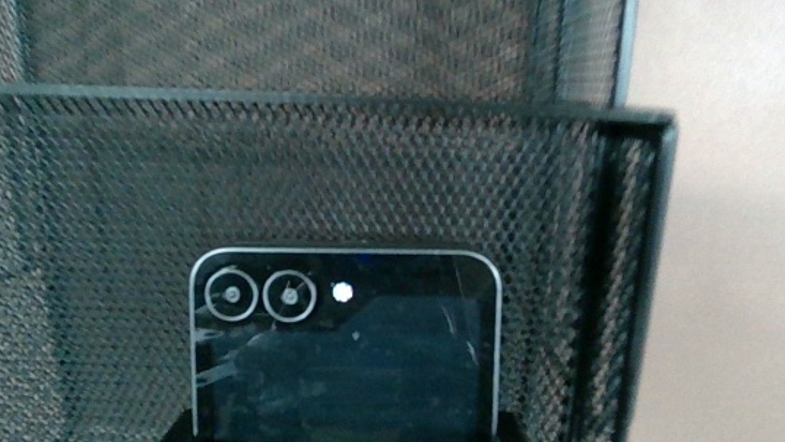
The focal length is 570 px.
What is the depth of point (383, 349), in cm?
13.4
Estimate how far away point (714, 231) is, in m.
0.276
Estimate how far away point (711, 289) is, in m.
0.283
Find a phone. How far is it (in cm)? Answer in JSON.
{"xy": [347, 363], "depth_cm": 13.4}
